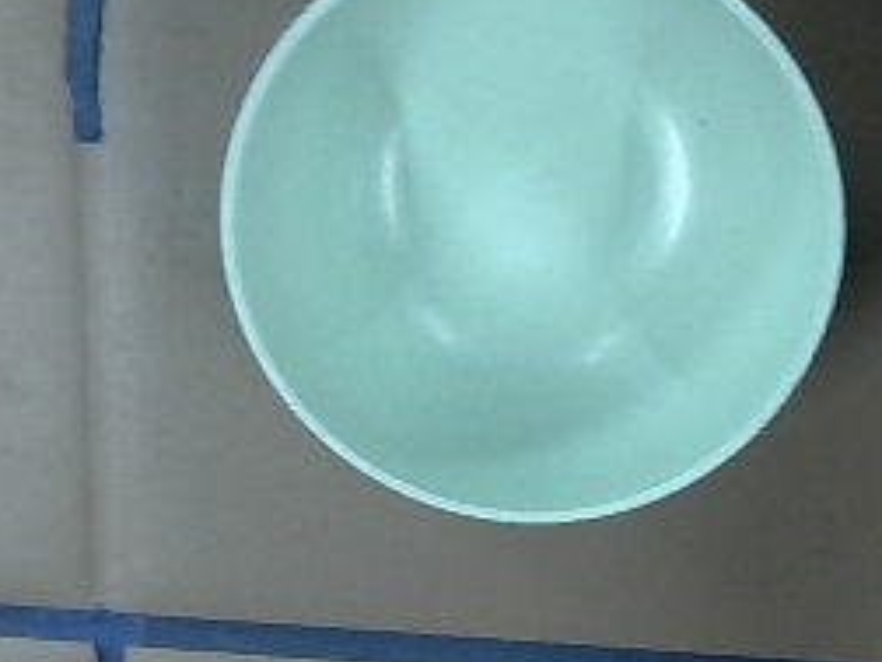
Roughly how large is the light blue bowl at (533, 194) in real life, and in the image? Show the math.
Real size ≈ 13.3 cm
Edge pixels: (315, 3), (748, 436)
Size in the image = √((748 − 315)² + (436 − 3)²) = 612 px
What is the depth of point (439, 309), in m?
0.40
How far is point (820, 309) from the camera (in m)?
0.35
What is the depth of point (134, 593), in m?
0.44
